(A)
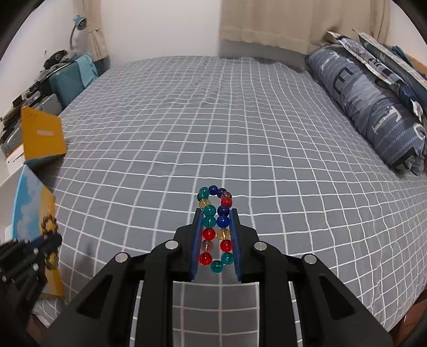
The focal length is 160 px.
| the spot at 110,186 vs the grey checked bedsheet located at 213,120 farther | the grey checked bedsheet located at 213,120 |
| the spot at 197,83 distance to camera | 26.0 inches |
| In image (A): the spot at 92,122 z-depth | 18.1 inches |
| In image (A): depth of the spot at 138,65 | 31.3 inches |
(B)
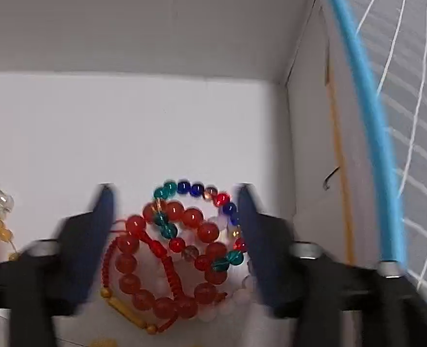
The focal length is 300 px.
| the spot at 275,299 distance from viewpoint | 2.9 inches |
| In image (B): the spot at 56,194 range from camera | 8.0 inches |
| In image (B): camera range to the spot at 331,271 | 2.9 inches |
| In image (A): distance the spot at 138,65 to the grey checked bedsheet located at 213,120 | 31.7 inches |
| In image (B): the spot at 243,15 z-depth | 7.1 inches |
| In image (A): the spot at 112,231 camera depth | 8.6 inches |
